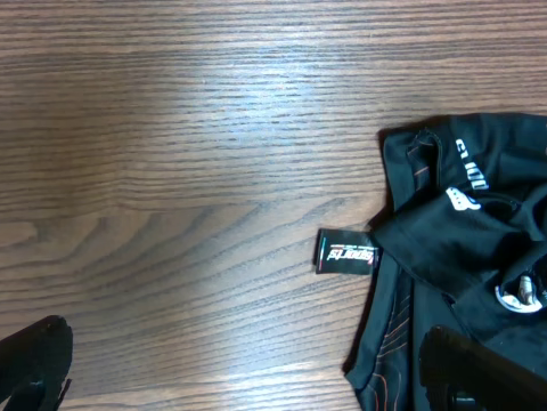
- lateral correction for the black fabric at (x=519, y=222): right
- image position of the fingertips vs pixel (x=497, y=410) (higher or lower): higher
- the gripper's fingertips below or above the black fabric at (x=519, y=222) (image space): below
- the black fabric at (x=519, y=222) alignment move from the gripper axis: right by 17 cm / down by 3 cm
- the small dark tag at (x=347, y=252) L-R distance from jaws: right by 7 cm
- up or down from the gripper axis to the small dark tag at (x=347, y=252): down
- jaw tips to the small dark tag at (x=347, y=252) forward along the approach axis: 14 cm
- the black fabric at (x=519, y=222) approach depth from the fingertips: 13 cm
